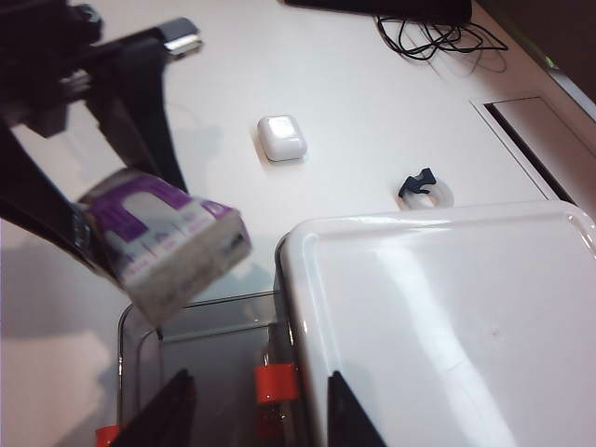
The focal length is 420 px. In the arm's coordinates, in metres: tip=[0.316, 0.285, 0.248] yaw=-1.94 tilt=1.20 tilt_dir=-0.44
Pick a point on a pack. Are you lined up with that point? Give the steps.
Pack: pixel (163, 242)
Going straight down, the gripper lands: below the image
Error right in the image ≈ -0.037 m
Error up in the image ≈ 0.060 m
Image right, in the arm's axes = (cos(yaw), sin(yaw)) = (cos(-1.94), sin(-1.94)) = (-0.361, -0.933)
Image up, in the arm's axes = (-sin(yaw), cos(yaw)) = (0.933, -0.361)
Move = error right × image right + error up × image up = -0.037 × (-0.361, -0.933) + 0.060 × (0.933, -0.361) = (0.069, 0.013) m
Target = tip + move = (0.316, 0.285) + (0.069, 0.013) = (0.385, 0.298) m
Length of the move = √(0.069² + 0.013²) = 0.070 m
Lined up (within 0.02 m)? 0.070 ≥ 0.02, so no
